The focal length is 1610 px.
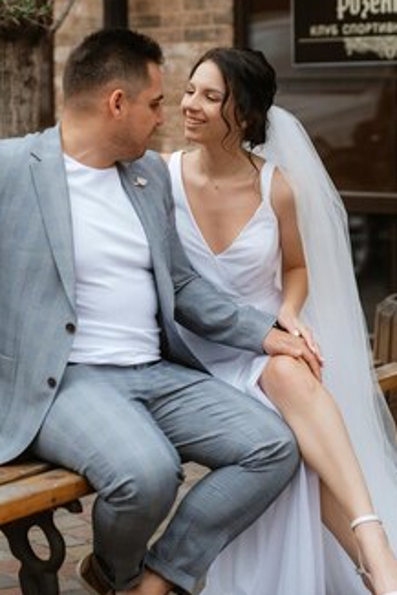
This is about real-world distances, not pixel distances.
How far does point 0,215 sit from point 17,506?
80cm

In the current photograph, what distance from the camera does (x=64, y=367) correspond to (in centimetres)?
408

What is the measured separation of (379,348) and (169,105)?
360 cm

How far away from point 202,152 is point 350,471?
1.08 metres

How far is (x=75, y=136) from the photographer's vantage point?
167 inches

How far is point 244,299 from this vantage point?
4.70m

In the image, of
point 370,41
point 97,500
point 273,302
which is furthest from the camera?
point 370,41

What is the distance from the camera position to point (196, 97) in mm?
4565

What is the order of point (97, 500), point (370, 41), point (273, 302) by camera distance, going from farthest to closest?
point (370, 41), point (273, 302), point (97, 500)

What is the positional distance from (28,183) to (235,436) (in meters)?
0.84

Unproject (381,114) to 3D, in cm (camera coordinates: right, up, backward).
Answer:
(95, 95, -834)

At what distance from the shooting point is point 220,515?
411cm

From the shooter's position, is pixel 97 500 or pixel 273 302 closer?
pixel 97 500

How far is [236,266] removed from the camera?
15.3ft

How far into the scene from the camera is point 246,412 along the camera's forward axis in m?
4.26

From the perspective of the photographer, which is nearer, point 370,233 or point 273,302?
point 273,302

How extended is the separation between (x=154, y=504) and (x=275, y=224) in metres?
1.12

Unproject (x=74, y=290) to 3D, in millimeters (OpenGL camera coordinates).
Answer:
(-317, 18, -4097)

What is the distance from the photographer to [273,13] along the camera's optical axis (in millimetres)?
8641

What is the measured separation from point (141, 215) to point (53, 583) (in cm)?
99

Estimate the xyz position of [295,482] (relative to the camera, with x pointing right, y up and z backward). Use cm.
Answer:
(26, -49, -433)

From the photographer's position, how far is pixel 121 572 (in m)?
4.04
